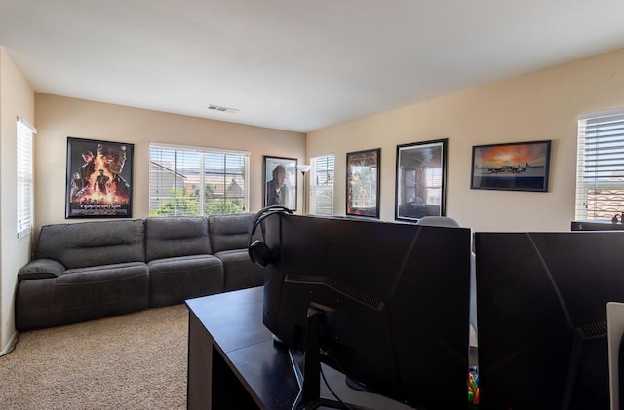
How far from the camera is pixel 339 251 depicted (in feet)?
2.52

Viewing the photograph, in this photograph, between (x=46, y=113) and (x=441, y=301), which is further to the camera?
(x=46, y=113)

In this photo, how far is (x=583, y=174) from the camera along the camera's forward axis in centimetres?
247

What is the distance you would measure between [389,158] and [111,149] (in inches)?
147

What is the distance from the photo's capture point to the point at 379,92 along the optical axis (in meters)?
3.37

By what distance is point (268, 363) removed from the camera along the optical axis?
97cm

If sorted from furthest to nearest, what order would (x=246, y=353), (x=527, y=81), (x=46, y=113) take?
(x=46, y=113)
(x=527, y=81)
(x=246, y=353)

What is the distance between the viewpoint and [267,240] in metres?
1.03

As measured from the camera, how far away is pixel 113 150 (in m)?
3.95

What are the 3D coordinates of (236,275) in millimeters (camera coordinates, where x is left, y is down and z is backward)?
(1005, 934, -3943)

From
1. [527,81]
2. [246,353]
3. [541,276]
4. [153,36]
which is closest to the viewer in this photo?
[541,276]

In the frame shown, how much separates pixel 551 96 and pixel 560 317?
114 inches

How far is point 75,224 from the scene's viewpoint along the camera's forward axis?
142 inches

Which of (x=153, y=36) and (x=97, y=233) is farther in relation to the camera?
(x=97, y=233)

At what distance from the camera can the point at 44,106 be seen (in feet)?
11.7

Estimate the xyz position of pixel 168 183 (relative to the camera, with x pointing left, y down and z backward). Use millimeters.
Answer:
(2151, -321, -4434)

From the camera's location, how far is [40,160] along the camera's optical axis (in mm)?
3539

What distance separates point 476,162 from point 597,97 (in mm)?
1025

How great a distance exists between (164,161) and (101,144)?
2.53ft

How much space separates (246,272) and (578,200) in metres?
3.61

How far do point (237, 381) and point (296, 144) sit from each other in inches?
189

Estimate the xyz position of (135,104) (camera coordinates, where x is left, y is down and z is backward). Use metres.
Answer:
(2.37, -1.34, -3.96)

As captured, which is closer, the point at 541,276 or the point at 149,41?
the point at 541,276
